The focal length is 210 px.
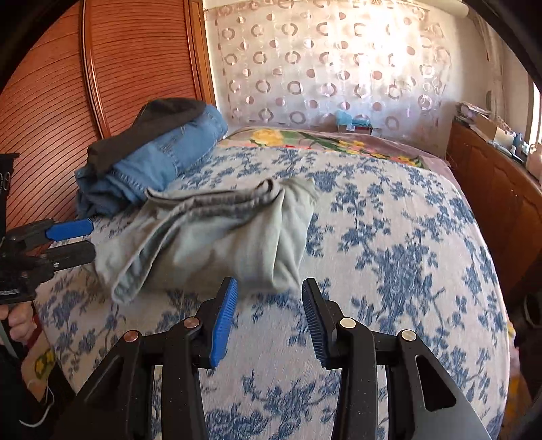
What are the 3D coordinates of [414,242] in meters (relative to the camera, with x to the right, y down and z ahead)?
(0.160, 0.008, 0.191)

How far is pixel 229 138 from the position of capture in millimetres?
1273

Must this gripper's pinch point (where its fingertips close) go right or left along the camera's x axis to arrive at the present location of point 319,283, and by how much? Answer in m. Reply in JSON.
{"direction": "right", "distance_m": 0.044}

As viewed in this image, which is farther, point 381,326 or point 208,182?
point 208,182

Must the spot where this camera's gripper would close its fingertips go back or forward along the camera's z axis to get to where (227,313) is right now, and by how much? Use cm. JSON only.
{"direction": "back", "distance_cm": 3.6}

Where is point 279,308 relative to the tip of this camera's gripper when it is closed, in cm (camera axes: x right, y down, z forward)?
(0.9, 2.1, 3.2)

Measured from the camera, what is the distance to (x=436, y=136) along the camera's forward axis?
1.353 metres

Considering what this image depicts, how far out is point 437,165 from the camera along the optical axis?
92.2 centimetres

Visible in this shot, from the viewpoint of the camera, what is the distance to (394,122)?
1480 mm

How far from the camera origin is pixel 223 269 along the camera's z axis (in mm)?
164

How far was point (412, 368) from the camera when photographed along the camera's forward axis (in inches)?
1.93

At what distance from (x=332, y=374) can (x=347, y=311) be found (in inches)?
2.03

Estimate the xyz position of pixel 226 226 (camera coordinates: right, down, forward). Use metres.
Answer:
(-0.036, -0.007, 0.188)

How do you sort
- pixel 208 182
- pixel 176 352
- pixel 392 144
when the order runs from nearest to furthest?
pixel 176 352
pixel 208 182
pixel 392 144

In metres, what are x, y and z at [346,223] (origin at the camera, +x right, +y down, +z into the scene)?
(0.088, -0.013, 0.223)

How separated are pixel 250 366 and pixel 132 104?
42.47 inches

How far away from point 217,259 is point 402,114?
2078 mm

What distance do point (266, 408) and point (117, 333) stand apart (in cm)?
15.1

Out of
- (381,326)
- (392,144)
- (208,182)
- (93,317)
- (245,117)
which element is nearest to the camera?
(381,326)

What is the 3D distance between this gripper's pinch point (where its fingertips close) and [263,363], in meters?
0.054

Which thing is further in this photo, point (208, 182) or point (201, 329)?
point (208, 182)

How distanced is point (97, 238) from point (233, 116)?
2206 millimetres

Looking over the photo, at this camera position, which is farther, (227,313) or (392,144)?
(392,144)

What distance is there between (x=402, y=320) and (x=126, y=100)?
1.124m

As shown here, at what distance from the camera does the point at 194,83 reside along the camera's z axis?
988 millimetres

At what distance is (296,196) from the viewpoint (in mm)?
214

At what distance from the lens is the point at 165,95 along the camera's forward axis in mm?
849
